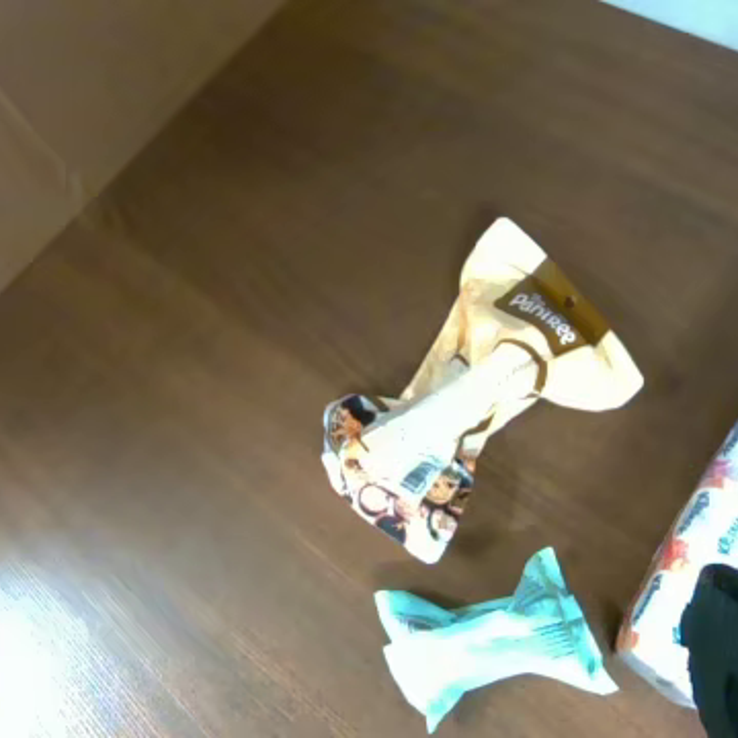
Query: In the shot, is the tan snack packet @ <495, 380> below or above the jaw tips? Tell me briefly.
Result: The tan snack packet @ <495, 380> appears above the jaw tips in the shot.
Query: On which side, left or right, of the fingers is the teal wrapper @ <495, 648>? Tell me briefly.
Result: The teal wrapper @ <495, 648> is positioned to the gripper's right.
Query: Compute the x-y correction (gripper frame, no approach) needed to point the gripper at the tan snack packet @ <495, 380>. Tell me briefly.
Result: It's 85 millimeters to the right and 123 millimeters down.
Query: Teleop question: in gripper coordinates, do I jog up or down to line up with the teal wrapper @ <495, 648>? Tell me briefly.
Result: It's down in the gripper's frame.
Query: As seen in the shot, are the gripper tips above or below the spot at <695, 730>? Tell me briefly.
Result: The gripper tips appear above the spot at <695, 730> in the shot.
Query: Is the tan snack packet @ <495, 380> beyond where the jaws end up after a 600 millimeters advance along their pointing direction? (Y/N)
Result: N
